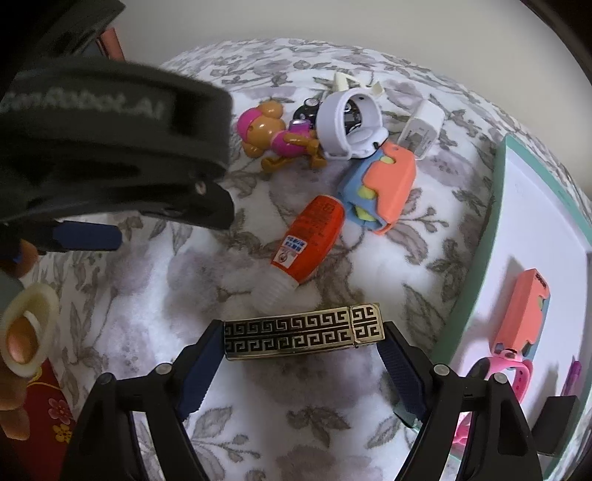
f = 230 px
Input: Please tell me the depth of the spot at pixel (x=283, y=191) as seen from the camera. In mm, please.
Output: Maybe 158 millimetres.
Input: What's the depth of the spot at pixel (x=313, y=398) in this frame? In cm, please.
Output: Close to 10.8 centimetres.
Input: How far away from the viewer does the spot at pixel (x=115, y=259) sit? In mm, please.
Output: Its depth is about 149 millimetres.
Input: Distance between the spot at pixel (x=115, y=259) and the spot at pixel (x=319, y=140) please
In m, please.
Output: My estimate is 0.189 metres.
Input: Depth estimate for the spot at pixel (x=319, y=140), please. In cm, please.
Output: Close to 13.8 centimetres.
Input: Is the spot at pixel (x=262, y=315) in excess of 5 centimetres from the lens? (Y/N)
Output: Y
